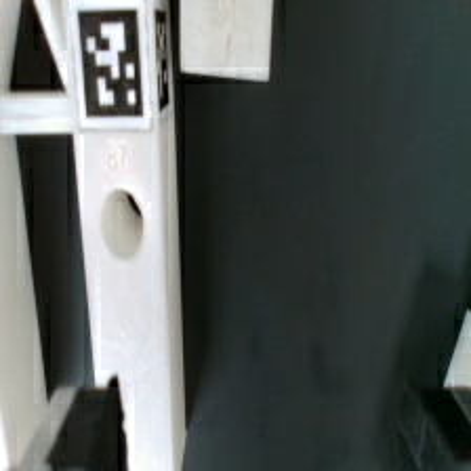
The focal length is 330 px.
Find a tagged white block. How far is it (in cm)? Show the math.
Pixel: (219, 38)
Opposite edges: (181, 41), (270, 41)
Span in the image = 270 - 181 = 89 px
Physical span ≈ 3.0 cm
Distance = focal length × physical span / span in the image = 330 × 3.0 / 89 = 11.1 cm
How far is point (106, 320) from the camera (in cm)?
13.1
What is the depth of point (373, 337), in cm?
16.7
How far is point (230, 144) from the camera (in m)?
0.149
